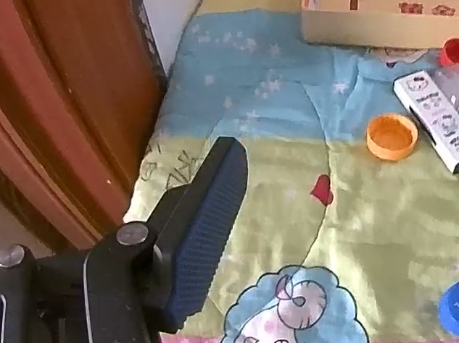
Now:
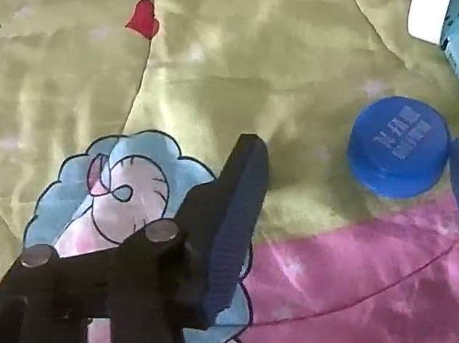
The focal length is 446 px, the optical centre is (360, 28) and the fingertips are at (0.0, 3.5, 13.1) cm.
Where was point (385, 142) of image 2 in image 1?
out of view
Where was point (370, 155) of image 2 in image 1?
[449, 311]
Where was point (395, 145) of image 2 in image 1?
out of view
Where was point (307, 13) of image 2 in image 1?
[431, 207]
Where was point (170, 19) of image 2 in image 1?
[340, 193]
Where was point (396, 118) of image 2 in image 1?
out of view
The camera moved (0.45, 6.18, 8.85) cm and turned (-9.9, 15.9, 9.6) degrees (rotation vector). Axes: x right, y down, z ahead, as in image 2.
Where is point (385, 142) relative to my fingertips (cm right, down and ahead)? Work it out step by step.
In image 1: out of view, so can't triangulate
Estimated depth ≈ 11.9 cm
Right of the camera = (x - centre x) × depth / focal length = (385 - 360) × 11.9 / 446 = 0.7 cm
Down from the camera = (y - centre y) × depth / focal length = (142 - 28) × 11.9 / 446 = 3.0 cm
Offset = (right, down, depth) - fingertips = (0.7, 3.0, 11.9) - (0.0, 3.5, 13.1) = (0.7, -0.5, -1.2) cm
Is that point where the fingertips would close? yes
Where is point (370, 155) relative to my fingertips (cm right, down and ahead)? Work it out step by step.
In image 1: (449, 311)
Lens distortion: too large to triangulate
Estimated depth ≈ 11.6 cm
Right of the camera = (x - centre x) × depth / focal length = (370 - 360) × 11.6 / 446 = 0.3 cm
Down from the camera = (y - centre y) × depth / focal length = (155 - 28) × 11.6 / 446 = 3.3 cm
Offset = (right, down, depth) - fingertips = (0.3, 3.3, 11.6) - (0.0, 3.5, 13.1) = (0.3, -0.2, -1.5) cm
Is that point where the fingertips would close? yes
